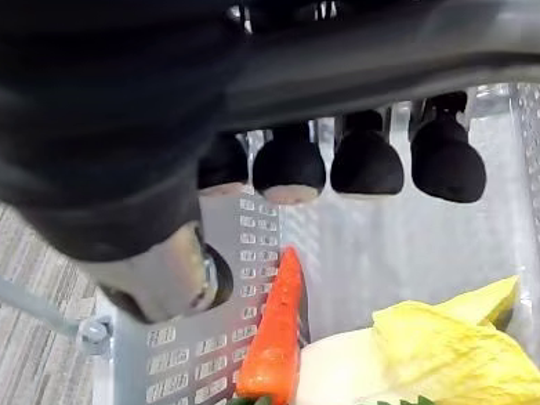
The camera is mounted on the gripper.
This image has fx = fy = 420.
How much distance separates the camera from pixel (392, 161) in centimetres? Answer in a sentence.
It's about 11.6cm away.
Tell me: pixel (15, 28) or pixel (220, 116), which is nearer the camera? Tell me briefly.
Pixel (15, 28), I think.
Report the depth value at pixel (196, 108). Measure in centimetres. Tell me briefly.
Roughly 5.7cm from the viewpoint.
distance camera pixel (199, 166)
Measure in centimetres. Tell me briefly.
Depth: 10.5cm.
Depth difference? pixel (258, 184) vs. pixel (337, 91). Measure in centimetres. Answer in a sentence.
Pixel (258, 184) sits 5.2cm further back.
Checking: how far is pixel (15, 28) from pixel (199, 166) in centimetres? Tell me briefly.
roughly 6.3cm
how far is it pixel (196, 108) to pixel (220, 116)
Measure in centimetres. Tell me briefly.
Estimated: 0.8cm.
